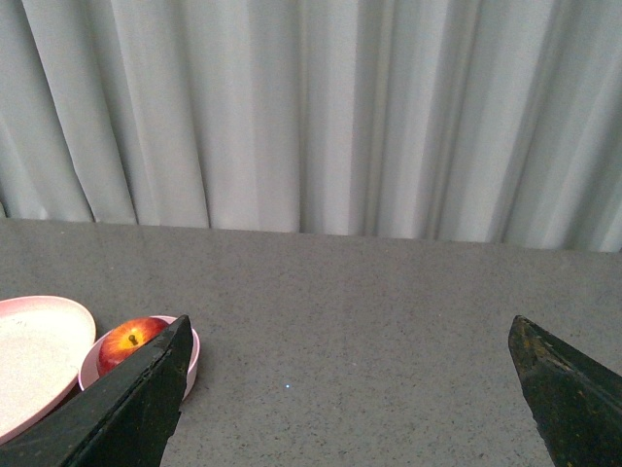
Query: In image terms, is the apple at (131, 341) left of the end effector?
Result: yes
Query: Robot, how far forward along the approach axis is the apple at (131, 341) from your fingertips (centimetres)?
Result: 21.0cm
